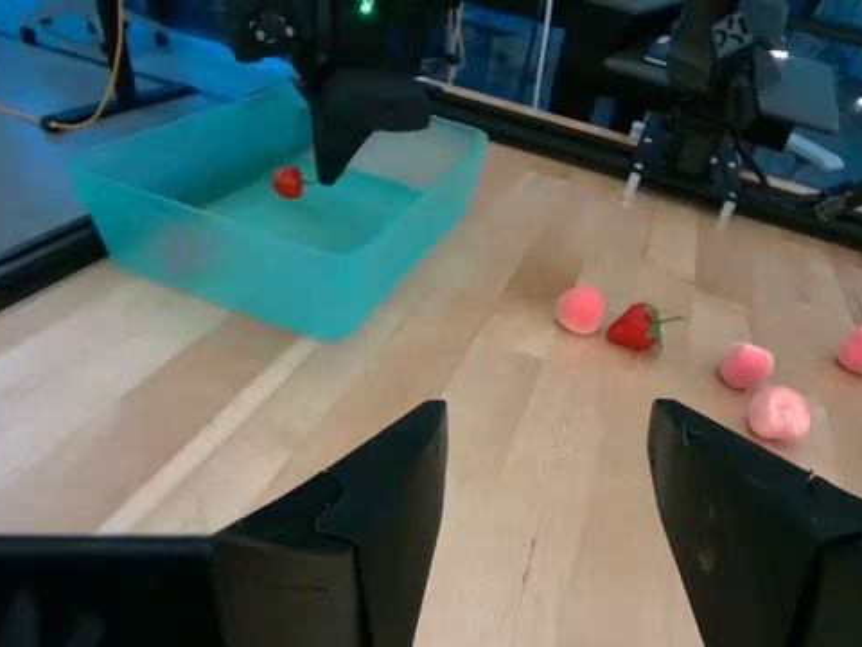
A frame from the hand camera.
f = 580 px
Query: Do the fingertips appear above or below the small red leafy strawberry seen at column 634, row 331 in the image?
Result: below
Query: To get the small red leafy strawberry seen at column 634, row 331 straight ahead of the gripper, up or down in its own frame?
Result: down
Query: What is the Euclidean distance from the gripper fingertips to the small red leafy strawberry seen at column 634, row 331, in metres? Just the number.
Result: 0.296
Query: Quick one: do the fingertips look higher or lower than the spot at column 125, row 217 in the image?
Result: lower
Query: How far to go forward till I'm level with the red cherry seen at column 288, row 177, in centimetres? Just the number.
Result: 37.8
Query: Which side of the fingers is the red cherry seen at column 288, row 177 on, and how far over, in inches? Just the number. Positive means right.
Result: -7.1
